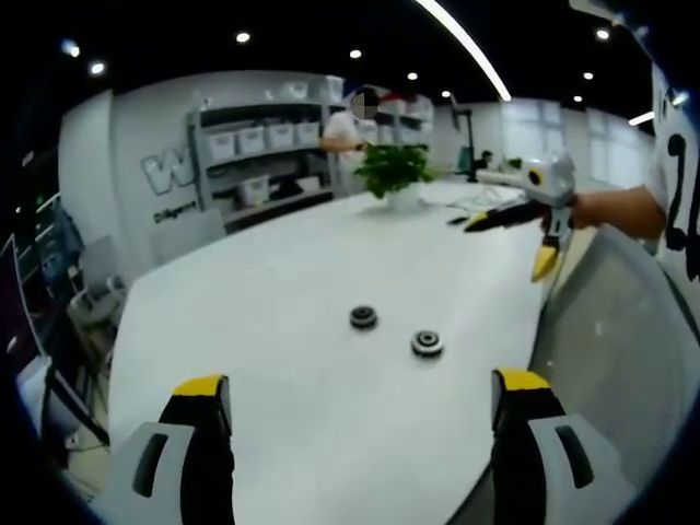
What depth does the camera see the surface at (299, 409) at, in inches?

8.9

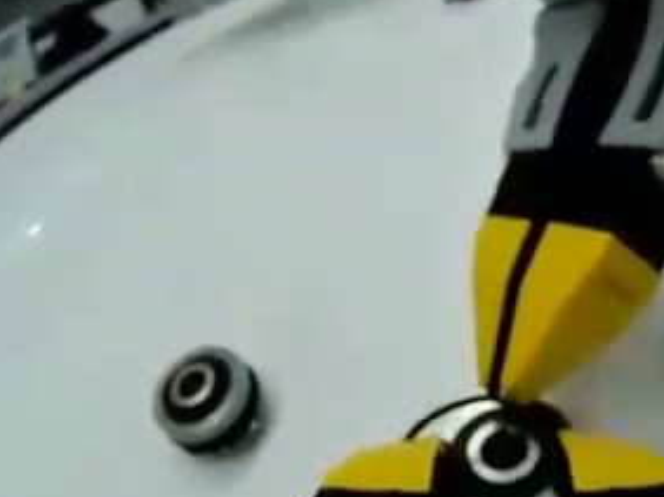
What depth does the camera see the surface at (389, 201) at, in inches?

10.3

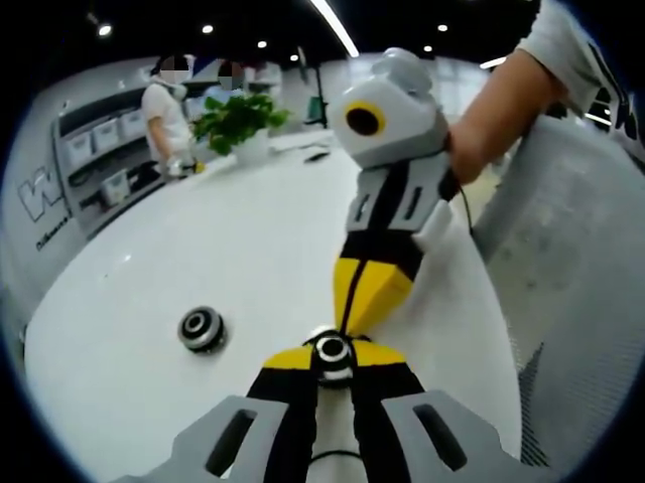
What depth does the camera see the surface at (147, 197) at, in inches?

29.4

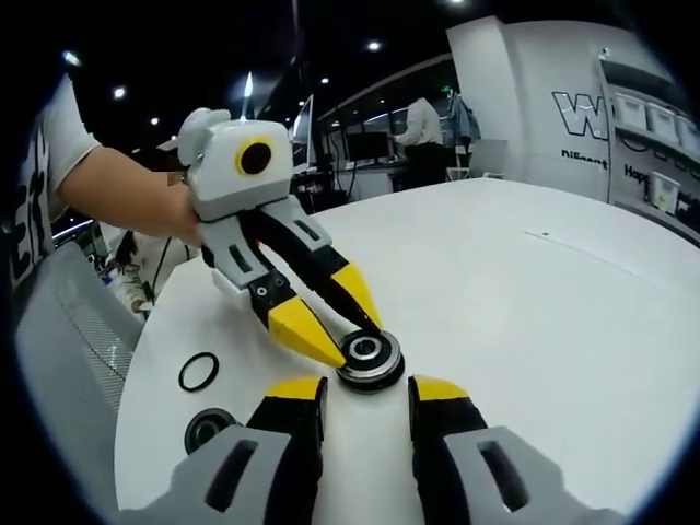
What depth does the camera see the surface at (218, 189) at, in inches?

4.8

